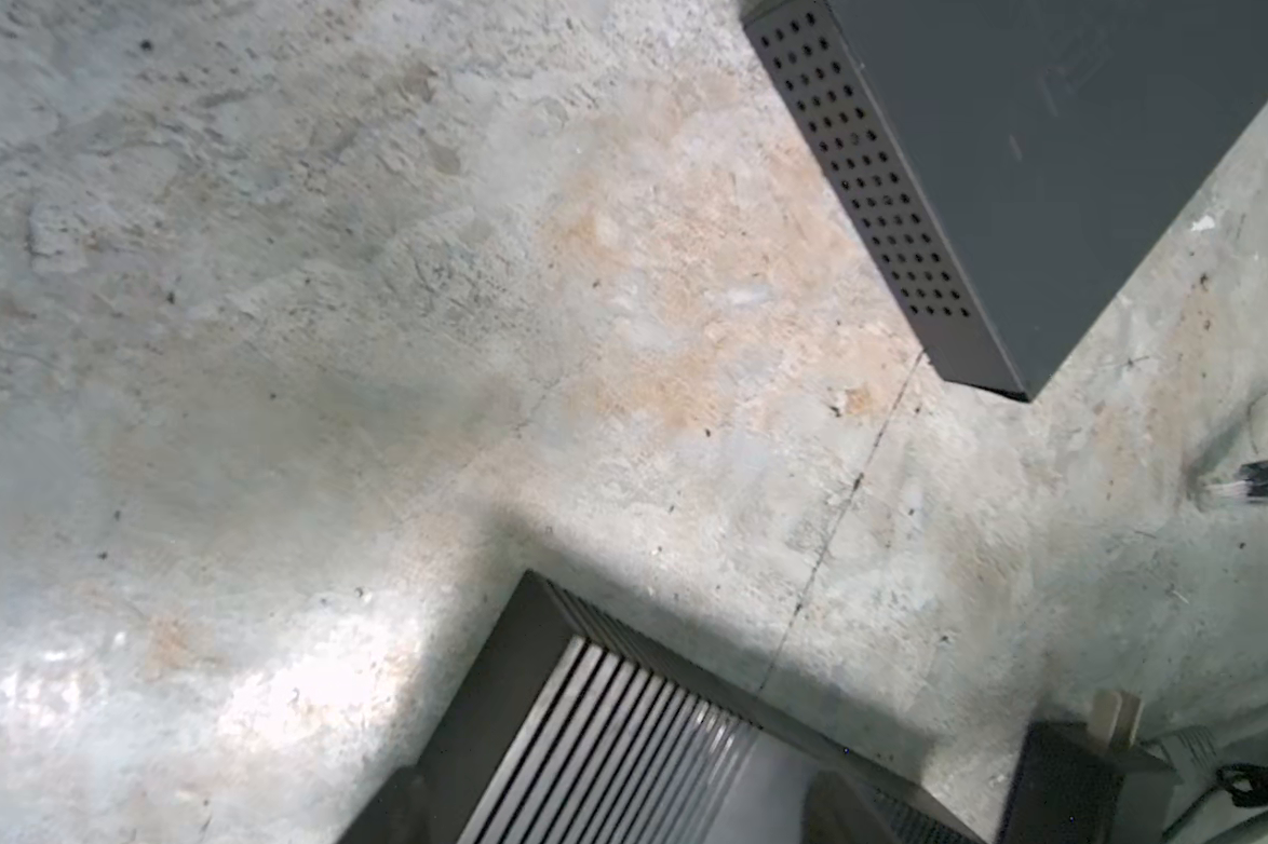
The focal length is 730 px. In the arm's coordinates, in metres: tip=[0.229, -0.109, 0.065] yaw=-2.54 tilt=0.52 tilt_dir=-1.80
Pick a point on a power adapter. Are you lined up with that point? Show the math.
Power adapter: pixel (1093, 791)
Going straight down, the gripper lands at: (512, 649)
Gap right in the image ≈ 0.169 m
Gap up in the image ≈ -0.072 m
Image right, in the arm's axes = (cos(yaw), sin(yaw)) = (cos(-2.54), sin(-2.54)) = (-0.824, -0.566)
Image up, in the arm's axes = (-sin(yaw), cos(yaw)) = (0.566, -0.824)
Move = gap right × image right + gap up × image up = 0.169 × (-0.824, -0.566) + (-0.072) × (0.566, -0.824) = (-0.180, -0.036) m
Target = tip + move = (0.229, -0.109) + (-0.180, -0.036) = (0.049, -0.145) m
Length of the move = √((-0.180)² + (-0.036)²) = 0.184 m
Lined up (within 0.02 m)? 0.184 ≥ 0.02, so no
